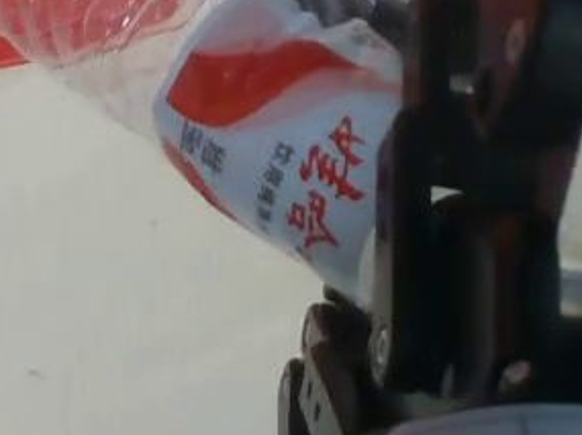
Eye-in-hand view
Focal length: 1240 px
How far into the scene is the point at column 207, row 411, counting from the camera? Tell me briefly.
Roughly 669 millimeters.
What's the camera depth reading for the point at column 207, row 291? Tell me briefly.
611 millimeters, roughly.
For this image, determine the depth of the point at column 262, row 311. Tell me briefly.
650 millimeters from the camera.
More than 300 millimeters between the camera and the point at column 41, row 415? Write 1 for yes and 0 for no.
1
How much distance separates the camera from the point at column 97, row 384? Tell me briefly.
598 millimeters.
